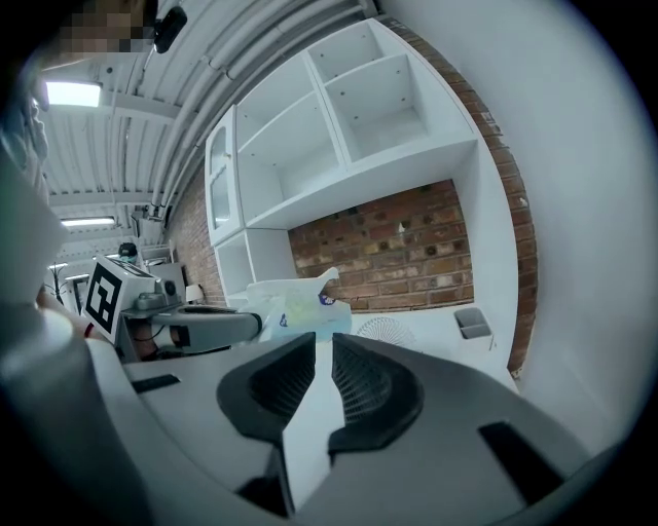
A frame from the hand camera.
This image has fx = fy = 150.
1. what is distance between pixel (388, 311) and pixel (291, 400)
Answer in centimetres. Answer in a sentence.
I get 62.9 cm.
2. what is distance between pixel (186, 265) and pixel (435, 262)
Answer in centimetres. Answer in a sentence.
I get 283.1 cm.
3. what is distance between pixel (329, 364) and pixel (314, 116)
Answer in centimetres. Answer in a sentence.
I get 83.8 cm.
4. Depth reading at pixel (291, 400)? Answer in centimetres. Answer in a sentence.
That's 7.3 cm.
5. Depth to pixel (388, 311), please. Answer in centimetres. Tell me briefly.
Approximately 61.8 cm.
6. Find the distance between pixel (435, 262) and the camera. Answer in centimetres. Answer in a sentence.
Pixel (435, 262) sits about 51.1 cm away.
